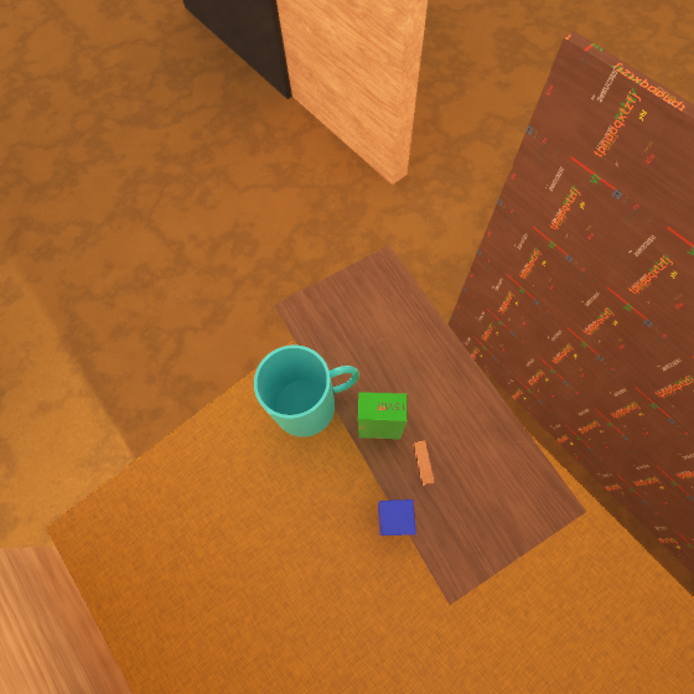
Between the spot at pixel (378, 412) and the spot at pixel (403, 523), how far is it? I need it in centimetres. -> 13.4
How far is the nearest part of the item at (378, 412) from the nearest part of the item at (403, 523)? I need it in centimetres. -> 9.0
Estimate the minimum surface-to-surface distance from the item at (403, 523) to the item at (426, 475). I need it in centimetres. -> 3.4
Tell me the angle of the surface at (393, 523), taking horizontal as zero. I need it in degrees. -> 0
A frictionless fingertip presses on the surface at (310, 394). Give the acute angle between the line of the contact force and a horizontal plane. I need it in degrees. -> 90
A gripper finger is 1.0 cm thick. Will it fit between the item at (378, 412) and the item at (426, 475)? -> yes
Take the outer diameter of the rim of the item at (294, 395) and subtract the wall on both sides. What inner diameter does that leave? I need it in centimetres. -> 8.9
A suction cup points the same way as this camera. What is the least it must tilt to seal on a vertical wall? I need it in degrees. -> 68
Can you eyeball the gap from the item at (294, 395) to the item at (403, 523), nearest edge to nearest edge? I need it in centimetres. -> 13.1
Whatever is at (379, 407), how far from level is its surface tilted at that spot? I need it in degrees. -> 0
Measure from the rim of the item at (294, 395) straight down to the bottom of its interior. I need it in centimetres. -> 12.6
